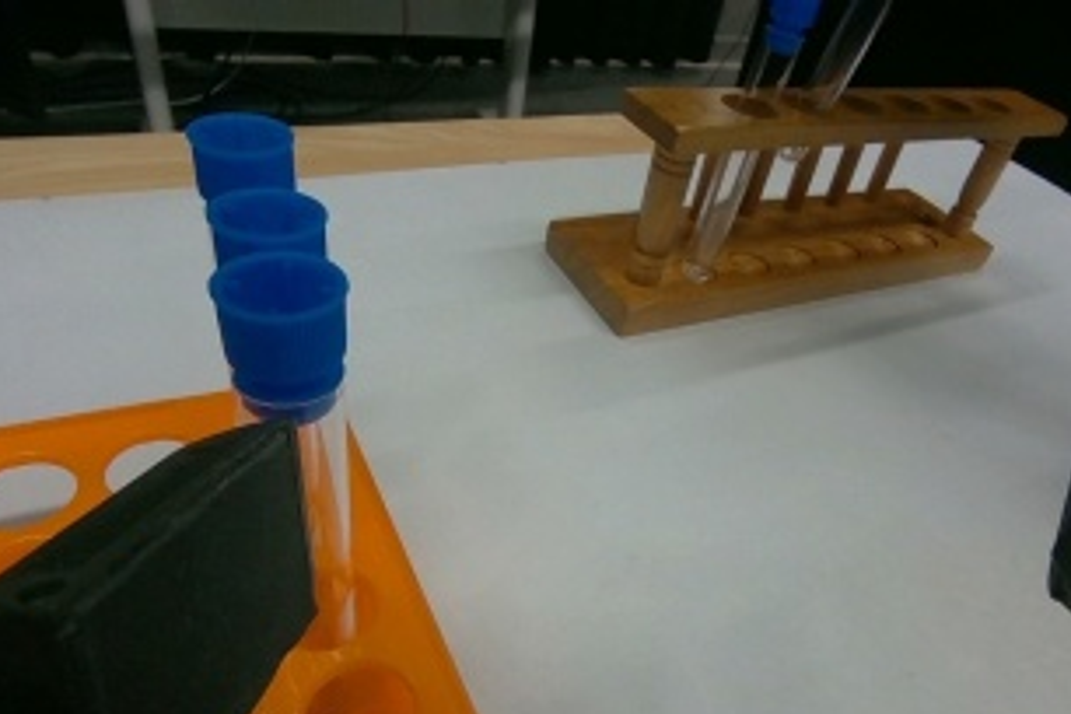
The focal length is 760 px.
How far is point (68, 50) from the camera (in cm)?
173.9
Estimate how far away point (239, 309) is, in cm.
9.3
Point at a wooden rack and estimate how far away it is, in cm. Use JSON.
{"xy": [848, 239], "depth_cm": 37.9}
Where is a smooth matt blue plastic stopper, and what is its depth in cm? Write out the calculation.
Location: (278, 288)
Edge pixels: (280, 253), (280, 404)
Span in the image = 404 − 253 = 151 px
Real span ≈ 2.0 cm
Depth = focal length × real span / span in the image = 760 × 2.0 / 151 = 10.1 cm
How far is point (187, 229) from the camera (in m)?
0.300
